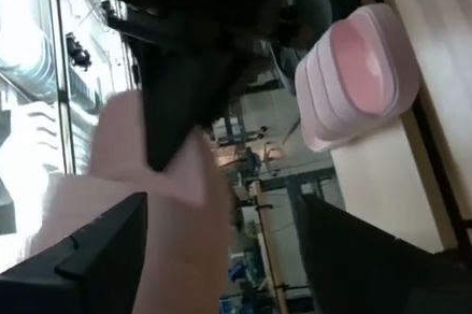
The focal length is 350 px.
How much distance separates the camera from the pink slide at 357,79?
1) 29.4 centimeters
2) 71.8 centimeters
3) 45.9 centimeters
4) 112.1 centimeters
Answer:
1) 29.4 centimeters
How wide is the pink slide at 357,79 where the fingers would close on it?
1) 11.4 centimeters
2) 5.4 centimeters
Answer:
1) 11.4 centimeters
